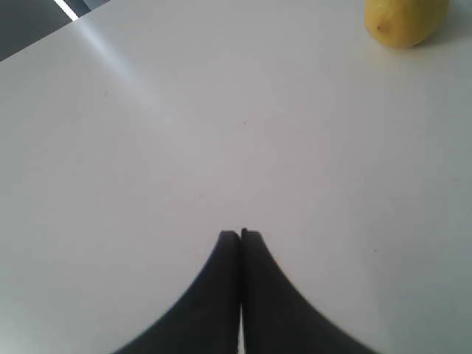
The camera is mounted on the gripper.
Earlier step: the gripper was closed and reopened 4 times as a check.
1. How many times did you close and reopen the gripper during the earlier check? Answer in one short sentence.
You closed and reopened it 4 times.
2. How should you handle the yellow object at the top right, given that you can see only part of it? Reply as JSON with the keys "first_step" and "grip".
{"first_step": "move so the whole object is in view", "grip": "gentle"}
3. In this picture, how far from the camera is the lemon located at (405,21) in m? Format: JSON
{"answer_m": 0.259}
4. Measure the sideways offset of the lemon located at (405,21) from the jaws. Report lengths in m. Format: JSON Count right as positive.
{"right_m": 0.119}
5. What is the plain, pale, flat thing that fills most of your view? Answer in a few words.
A flat work surface
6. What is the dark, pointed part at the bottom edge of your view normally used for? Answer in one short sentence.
It is normally used for gripping and picking things up.
